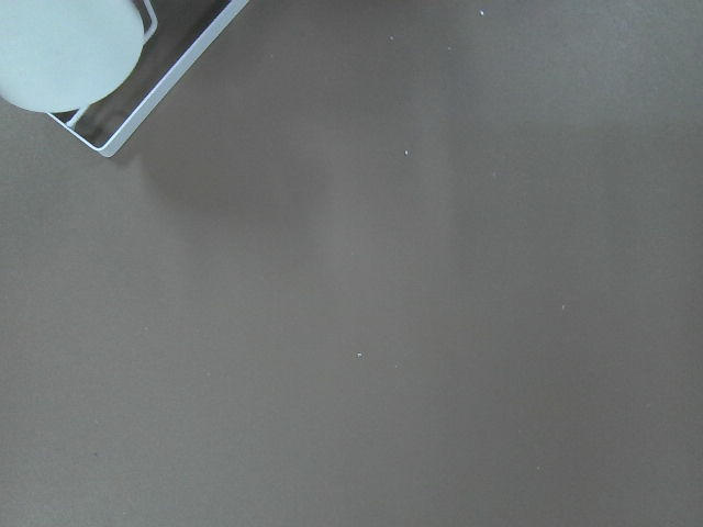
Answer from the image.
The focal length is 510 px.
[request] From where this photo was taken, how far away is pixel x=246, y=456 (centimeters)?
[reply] Around 31.1 centimeters
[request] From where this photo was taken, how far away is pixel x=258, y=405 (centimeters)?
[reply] Around 31.4 centimeters
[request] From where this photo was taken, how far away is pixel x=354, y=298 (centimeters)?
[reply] Around 32.3 centimeters
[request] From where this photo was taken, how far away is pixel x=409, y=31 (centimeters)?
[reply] Around 33.9 centimeters
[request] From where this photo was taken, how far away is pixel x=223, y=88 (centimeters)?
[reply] Around 32.6 centimeters
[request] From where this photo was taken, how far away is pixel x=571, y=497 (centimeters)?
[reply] Around 32.5 centimeters
